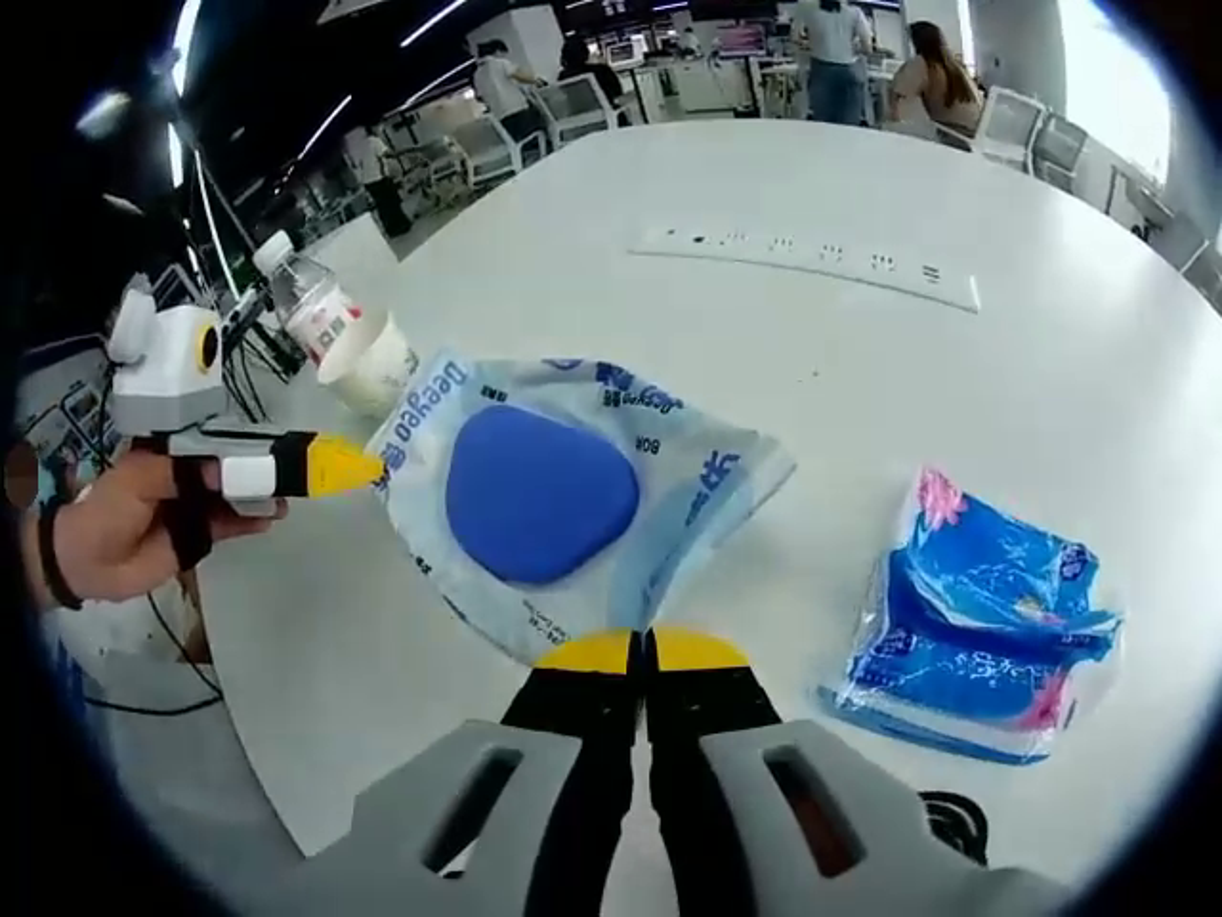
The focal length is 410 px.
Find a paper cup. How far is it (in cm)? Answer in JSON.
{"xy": [367, 367], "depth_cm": 19.5}
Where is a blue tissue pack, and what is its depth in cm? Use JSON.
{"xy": [948, 593], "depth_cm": 10.0}
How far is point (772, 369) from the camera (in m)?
0.209
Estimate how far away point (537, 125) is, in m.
2.214
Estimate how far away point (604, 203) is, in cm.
41.2
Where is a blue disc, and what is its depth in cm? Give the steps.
Pixel: (541, 491)
Opposite edges: (510, 582), (562, 424)
Apparent size = sqrt((562 - 510)^2 + (582 - 424)^2) = 166 px
Real size ≈ 6.9 cm
Distance = focal length * real size / apparent size = 410 * 6.9 / 166 = 17.0 cm
